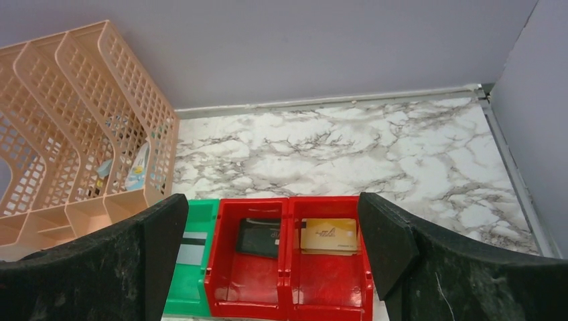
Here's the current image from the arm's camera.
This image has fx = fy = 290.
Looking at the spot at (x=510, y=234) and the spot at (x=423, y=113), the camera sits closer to the spot at (x=510, y=234).
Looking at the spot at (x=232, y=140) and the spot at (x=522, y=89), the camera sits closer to the spot at (x=522, y=89).
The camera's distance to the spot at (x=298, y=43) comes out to 57.0 centimeters.
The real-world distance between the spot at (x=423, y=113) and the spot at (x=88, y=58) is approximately 69.1 centimeters.
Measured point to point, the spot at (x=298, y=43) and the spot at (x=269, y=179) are 27.7 centimeters apart.
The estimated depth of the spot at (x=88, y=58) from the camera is 56.7 centimeters.
